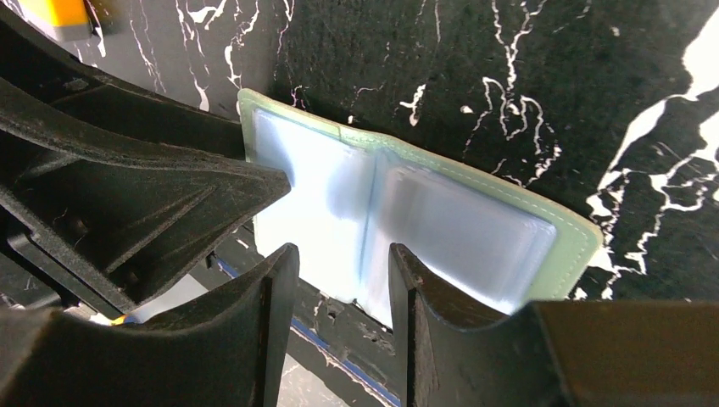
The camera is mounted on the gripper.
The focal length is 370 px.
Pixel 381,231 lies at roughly 0.163 m from the camera.
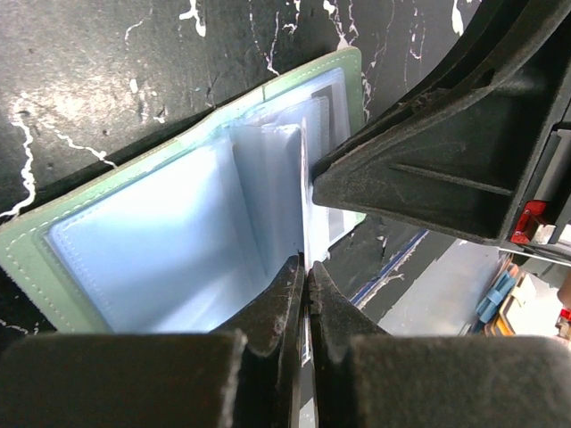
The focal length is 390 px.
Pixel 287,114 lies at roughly 0.160 m from the camera.
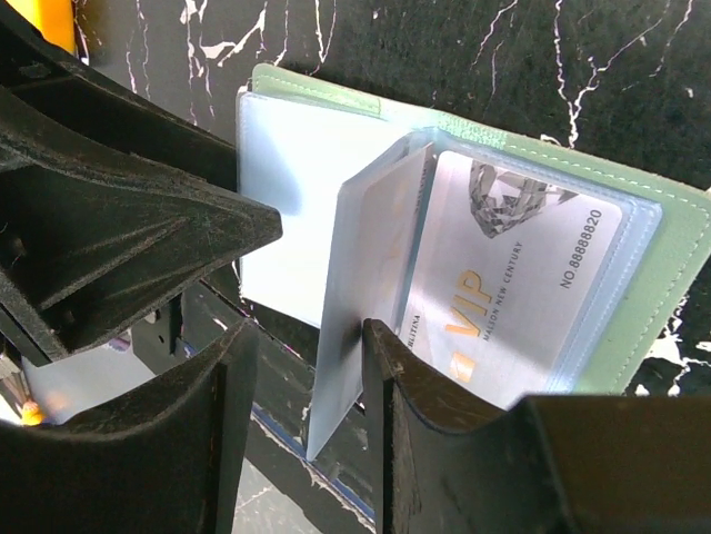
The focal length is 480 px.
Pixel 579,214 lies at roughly 0.133 m from the camera.
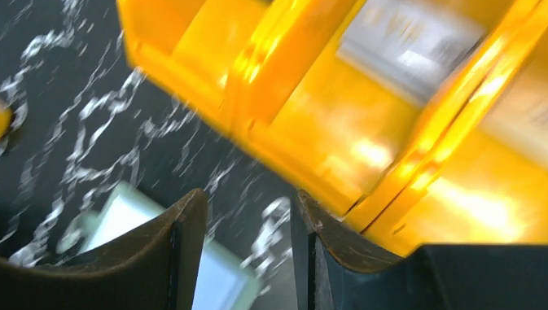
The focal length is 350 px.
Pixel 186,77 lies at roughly 0.273 m from the camera.
